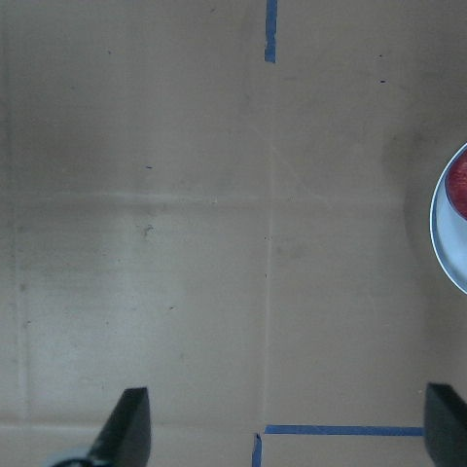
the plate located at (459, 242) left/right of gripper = right
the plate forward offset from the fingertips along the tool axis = 11.3 inches
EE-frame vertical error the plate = 0.8 inches up
